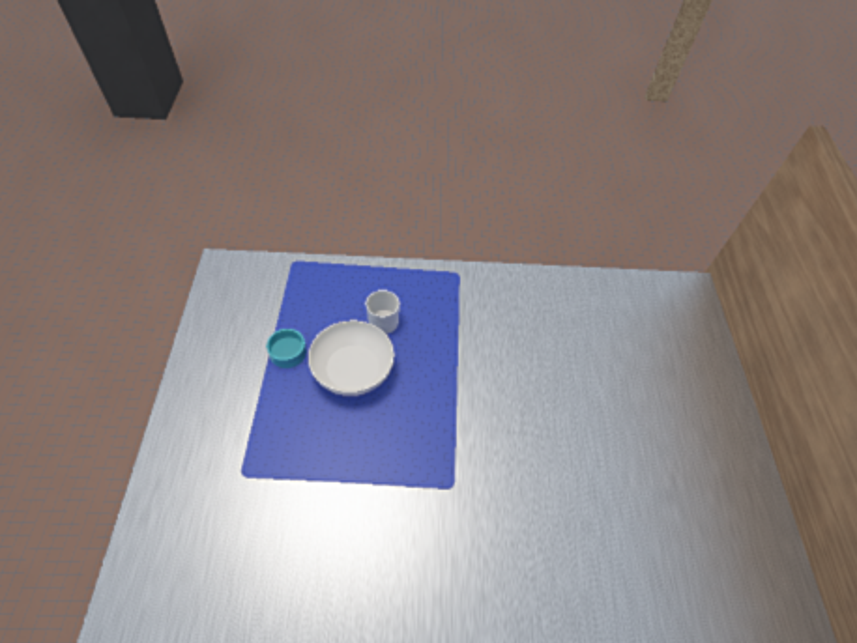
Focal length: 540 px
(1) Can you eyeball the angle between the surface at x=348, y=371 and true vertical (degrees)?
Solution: 90 deg
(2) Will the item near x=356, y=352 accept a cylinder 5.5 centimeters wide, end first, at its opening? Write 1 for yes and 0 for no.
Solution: 1
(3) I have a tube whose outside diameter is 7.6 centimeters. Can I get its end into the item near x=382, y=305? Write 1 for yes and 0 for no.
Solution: 0
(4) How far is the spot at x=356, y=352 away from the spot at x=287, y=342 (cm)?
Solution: 9.7 centimeters
